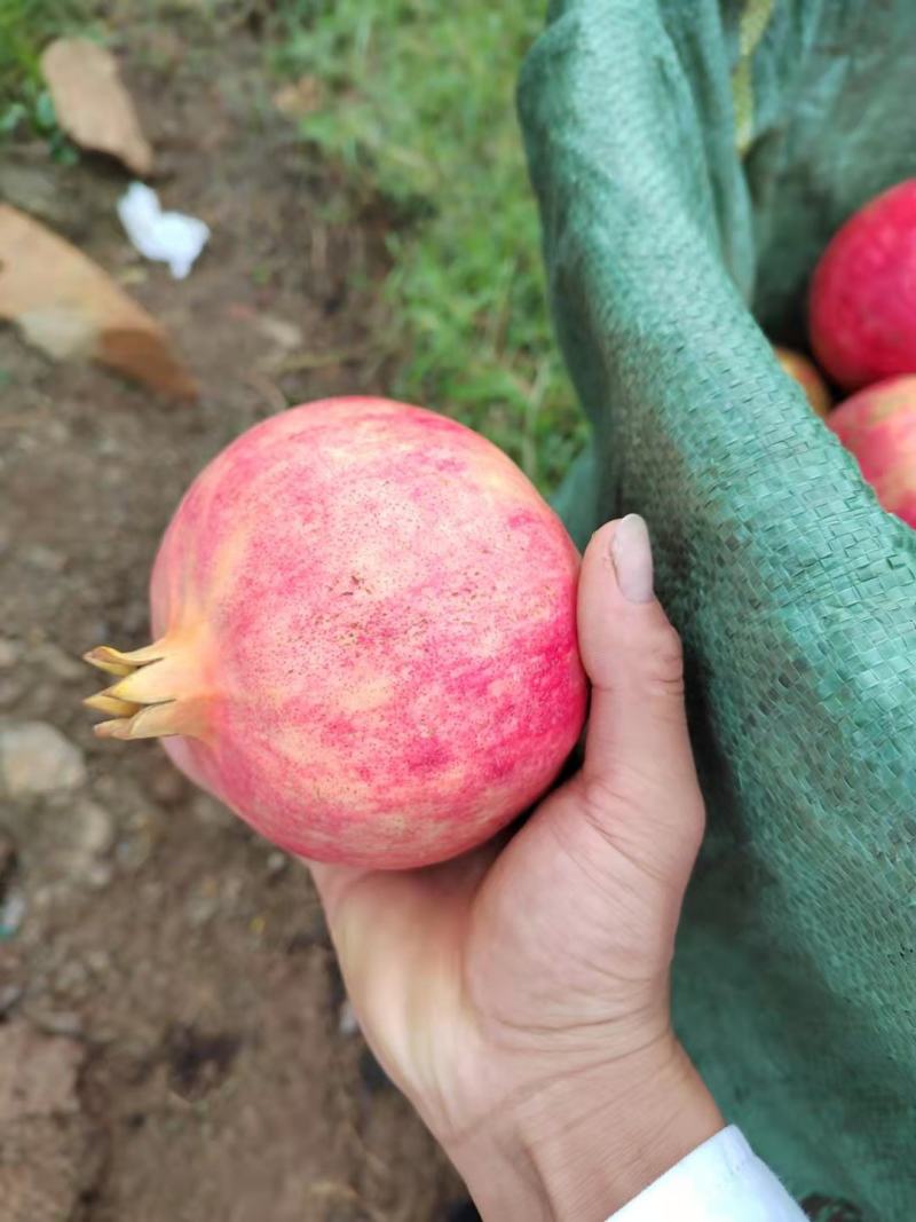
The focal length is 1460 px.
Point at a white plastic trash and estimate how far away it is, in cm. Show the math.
Position in the image: (162, 230)
Edge pixels: (123, 196), (195, 259)
Apparent size = √((195 - 123)² + (259 - 196)²) = 96 px
Physical size ≈ 4.6 cm
Distance = focal length · physical size / apparent size = 1460 · 4.6 / 96 = 70.0 cm
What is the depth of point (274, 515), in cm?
34.4
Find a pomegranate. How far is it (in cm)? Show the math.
Position in the image: (362, 637)
Edge pixels: (241, 439), (482, 838)
Apparent size = √((482 - 241)² + (838 - 439)²) = 466 px
Physical size ≈ 11.0 cm
Distance = focal length · physical size / apparent size = 1460 · 11.0 / 466 = 34.5 cm
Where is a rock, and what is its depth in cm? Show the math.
Position in the image: (94, 102)
Edge pixels: (55, 39), (144, 178)
Apparent size = √((144 - 55)² + (178 - 39)²) = 165 px
Physical size ≈ 7.8 cm
Distance = focal length · physical size / apparent size = 1460 · 7.8 / 165 = 69.0 cm
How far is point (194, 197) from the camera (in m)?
0.717
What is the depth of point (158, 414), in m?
0.651
